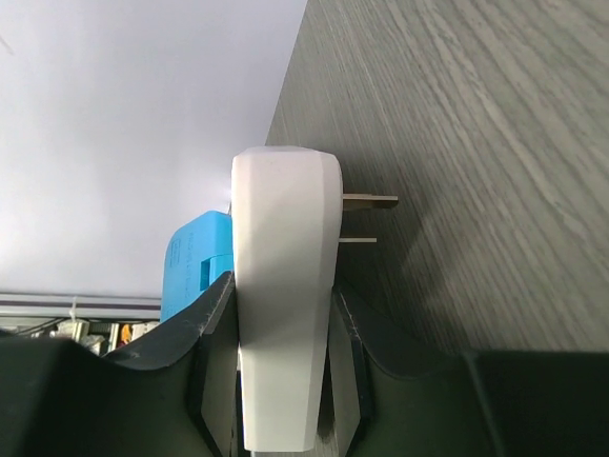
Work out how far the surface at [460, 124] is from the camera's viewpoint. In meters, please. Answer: Roughly 0.110 meters from the viewpoint.
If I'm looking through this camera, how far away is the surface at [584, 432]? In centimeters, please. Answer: Roughly 3.1 centimeters from the viewpoint.
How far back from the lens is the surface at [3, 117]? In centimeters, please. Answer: Maybe 36.4 centimeters.
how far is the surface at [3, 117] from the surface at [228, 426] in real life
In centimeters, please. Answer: About 38.7 centimeters, straight-line.
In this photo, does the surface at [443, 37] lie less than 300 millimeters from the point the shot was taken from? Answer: Yes.
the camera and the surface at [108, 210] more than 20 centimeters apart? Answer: Yes.
